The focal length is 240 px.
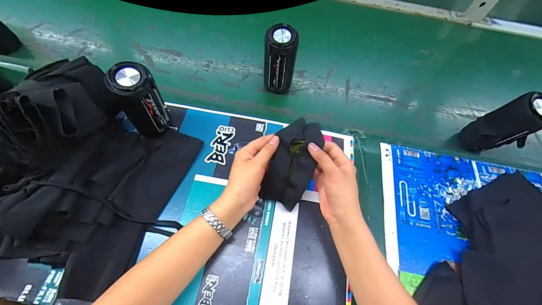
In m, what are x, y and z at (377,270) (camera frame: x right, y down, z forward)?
(0.141, 0.158, 0.323)

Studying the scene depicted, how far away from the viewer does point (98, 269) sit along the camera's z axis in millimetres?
348

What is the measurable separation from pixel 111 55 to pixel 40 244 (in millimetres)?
410

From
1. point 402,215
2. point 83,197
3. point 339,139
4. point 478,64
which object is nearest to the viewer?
point 83,197

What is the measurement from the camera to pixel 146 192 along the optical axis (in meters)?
0.408

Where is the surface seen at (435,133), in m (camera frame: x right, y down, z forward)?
(0.362, -0.041, 0.534)

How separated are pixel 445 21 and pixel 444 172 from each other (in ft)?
1.637

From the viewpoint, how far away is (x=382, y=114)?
544 millimetres

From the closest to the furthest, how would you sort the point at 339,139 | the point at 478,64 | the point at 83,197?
1. the point at 83,197
2. the point at 339,139
3. the point at 478,64

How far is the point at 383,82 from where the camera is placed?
596mm

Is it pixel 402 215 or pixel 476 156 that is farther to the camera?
pixel 476 156

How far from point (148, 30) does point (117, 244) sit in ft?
1.678

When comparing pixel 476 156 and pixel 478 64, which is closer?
pixel 476 156

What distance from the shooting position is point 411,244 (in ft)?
1.369

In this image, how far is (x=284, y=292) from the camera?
0.367 metres

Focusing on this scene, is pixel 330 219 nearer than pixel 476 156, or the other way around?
pixel 330 219

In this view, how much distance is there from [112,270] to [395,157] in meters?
0.527

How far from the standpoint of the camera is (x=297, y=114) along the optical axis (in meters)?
0.535

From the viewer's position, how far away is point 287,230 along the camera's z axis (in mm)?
410

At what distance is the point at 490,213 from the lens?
0.413 meters

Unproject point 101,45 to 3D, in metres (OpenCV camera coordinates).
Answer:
(-0.397, -0.249, 0.568)

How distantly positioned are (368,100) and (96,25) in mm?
686

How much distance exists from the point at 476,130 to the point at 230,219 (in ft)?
1.663
